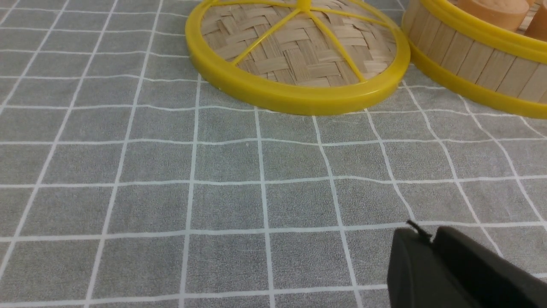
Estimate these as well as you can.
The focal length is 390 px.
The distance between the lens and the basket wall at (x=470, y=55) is 33.3 cm.
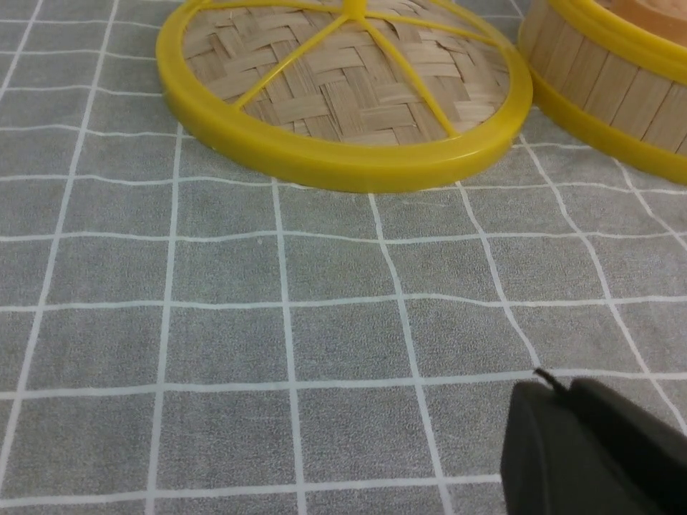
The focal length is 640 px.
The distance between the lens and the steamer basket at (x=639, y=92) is 34.2 cm.
